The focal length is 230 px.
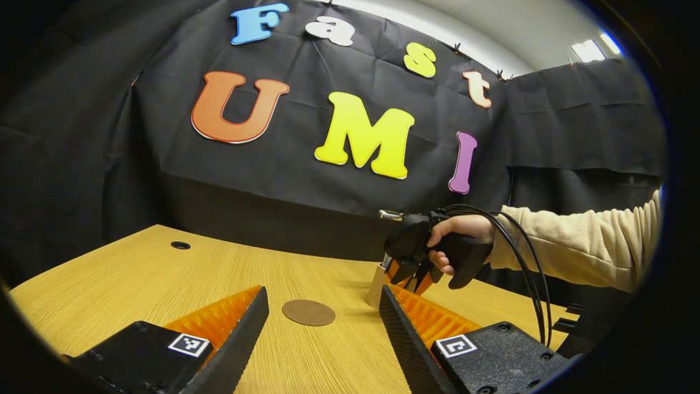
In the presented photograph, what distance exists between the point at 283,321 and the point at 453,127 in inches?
38.40

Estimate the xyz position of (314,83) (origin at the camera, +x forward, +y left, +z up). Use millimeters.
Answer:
(695, 115, 442)

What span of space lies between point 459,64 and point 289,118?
1.017m

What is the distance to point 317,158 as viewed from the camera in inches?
27.08

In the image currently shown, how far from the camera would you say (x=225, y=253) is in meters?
0.477

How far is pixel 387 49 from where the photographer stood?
2.692 ft

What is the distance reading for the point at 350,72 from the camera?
749 mm

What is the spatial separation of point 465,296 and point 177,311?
2.136ft

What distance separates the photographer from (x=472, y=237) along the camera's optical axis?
0.288 meters

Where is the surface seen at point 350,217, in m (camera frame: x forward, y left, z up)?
(0.733, -0.001, -0.076)

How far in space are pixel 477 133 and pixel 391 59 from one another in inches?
21.11

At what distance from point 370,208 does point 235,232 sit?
42.9 centimetres

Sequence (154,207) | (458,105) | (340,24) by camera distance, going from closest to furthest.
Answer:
(154,207)
(340,24)
(458,105)

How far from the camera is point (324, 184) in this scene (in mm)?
695

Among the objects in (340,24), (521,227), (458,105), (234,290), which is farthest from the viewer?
(458,105)

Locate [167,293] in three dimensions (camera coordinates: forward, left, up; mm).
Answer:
(228, 262, -162)

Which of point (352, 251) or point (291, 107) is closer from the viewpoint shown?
point (291, 107)

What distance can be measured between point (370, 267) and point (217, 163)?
0.578m

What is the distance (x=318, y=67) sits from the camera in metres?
0.703

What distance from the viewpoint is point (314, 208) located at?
68.0 centimetres

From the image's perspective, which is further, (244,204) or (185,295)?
(244,204)

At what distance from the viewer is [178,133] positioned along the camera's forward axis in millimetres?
495

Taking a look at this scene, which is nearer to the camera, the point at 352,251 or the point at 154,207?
the point at 154,207
